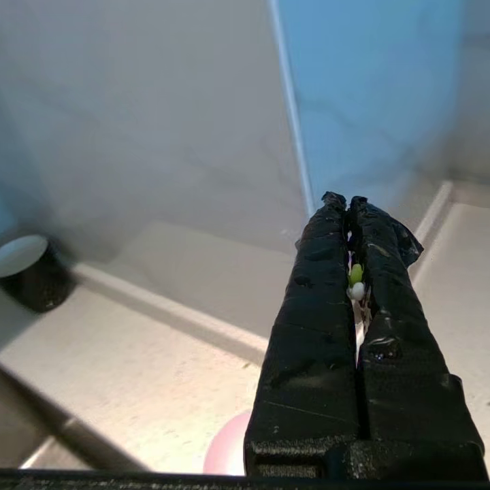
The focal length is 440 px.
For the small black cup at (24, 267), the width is 119mm.
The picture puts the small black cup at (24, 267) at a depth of 623mm.
